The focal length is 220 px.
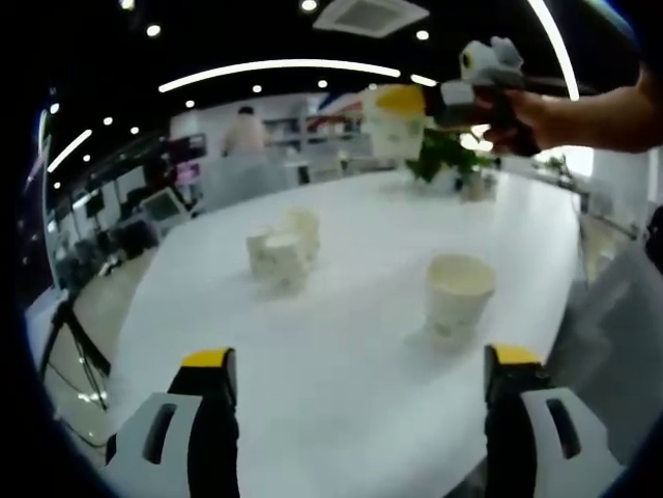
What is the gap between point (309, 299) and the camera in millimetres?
325

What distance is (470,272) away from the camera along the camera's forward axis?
0.702 ft

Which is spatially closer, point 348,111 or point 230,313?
point 230,313

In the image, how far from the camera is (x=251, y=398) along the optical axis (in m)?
0.178

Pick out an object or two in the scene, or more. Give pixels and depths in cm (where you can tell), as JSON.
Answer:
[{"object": "potted plant", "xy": [449, 158], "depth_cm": 70.3}, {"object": "tripod", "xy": [82, 341]}, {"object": "single cup", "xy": [459, 294]}, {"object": "white table", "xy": [342, 374], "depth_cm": 21.0}]

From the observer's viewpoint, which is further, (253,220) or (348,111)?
(348,111)

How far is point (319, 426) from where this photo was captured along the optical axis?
156 millimetres

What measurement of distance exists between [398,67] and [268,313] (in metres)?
5.371

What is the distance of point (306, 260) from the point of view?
34.0cm

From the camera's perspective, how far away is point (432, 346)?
23.0 centimetres

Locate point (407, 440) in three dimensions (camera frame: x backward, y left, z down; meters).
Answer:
(-0.137, -0.047, 0.161)

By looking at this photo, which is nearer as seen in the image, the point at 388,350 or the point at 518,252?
the point at 388,350

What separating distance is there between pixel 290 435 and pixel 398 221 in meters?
0.535

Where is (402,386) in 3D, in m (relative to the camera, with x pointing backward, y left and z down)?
(-0.190, -0.049, 0.132)

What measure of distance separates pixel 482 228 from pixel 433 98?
1.427 feet

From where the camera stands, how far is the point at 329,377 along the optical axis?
0.680 feet

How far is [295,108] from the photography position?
4.337m

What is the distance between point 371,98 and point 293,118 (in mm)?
5424
